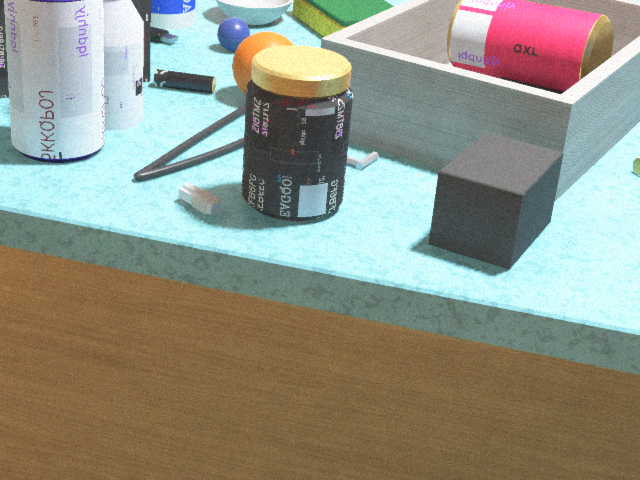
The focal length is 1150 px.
Along the viewing direction, how far away is the USB stick at 162,36? Round it. Reply in plain English.
Its depth is about 42 inches.
How far off is point 174,79 from whoever took this picture? Round it. Reply in plain English.
The depth is 37 inches.
Checking: how far is the box at 495,199 from my camera right now? Round it. Reply in plain English.
Depth: 28 inches.
Depth to point 407,47, please. Round it. Reply in plain English.
Around 38 inches.
